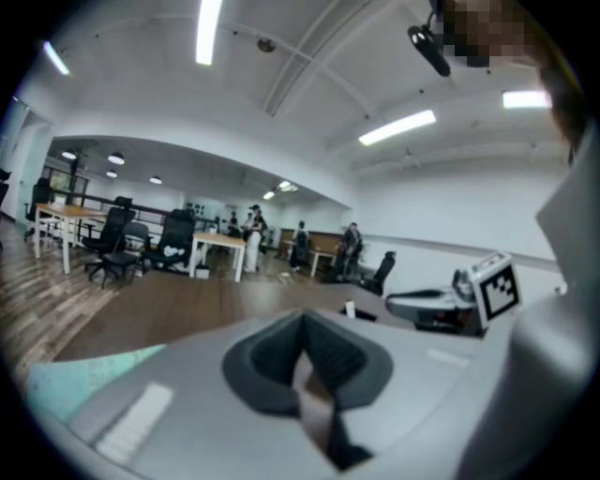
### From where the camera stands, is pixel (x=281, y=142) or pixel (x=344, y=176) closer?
pixel (x=281, y=142)

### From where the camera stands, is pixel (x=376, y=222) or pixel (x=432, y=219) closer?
pixel (x=432, y=219)

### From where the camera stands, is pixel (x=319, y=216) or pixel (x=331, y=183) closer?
pixel (x=331, y=183)

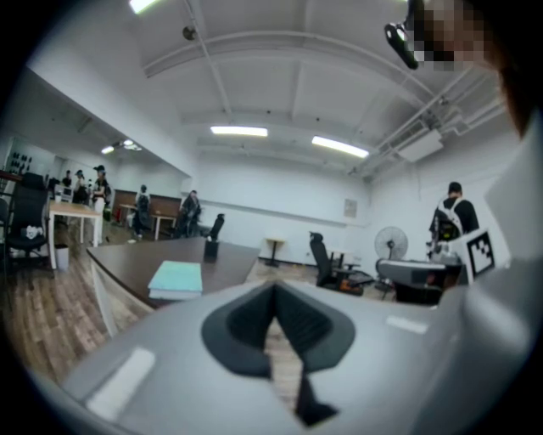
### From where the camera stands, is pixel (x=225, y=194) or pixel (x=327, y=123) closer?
pixel (x=327, y=123)

